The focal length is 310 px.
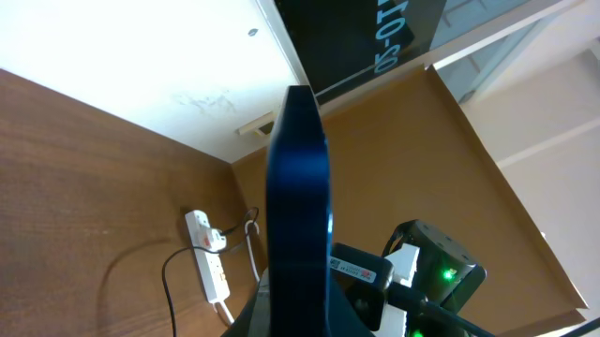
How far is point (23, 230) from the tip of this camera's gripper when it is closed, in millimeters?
422

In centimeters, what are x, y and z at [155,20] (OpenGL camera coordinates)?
(-22.0, 22.6, -45.7)

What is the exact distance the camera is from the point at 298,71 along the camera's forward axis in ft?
2.605

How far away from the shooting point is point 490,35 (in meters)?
1.025

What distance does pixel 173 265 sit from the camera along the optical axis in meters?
0.580

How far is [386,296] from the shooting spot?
173 millimetres

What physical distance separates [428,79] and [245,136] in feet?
2.126

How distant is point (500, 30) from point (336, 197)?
79.4 cm

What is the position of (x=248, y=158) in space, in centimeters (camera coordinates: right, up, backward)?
(-19.3, 3.9, -114.0)

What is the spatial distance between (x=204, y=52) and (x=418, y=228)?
1.615 ft

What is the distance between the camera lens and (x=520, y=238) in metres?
0.850

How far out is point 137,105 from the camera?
61.6 cm

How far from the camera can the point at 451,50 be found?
103.6cm

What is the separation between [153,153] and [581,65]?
6.919ft

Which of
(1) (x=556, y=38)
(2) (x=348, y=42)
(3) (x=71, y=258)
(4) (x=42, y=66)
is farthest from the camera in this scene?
(1) (x=556, y=38)

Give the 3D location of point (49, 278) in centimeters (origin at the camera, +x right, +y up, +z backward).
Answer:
(-30.1, -13.1, -36.1)

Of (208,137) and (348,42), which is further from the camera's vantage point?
(208,137)

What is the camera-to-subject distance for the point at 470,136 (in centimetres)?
95.1

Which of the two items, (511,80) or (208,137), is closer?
(208,137)

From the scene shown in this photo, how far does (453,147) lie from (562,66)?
1.246 m

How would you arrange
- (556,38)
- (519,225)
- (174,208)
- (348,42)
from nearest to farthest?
(174,208) → (348,42) → (519,225) → (556,38)

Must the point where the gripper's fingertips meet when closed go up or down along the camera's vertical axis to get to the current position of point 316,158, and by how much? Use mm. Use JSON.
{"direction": "up", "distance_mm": 36}

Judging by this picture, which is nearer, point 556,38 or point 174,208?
point 174,208

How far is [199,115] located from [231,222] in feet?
1.116

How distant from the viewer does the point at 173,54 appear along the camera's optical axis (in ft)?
1.752

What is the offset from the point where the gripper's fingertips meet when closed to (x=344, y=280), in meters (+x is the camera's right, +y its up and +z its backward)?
(0.027, -0.033, -0.086)

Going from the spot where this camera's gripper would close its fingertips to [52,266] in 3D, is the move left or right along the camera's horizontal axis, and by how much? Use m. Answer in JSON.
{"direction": "left", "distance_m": 0.304}
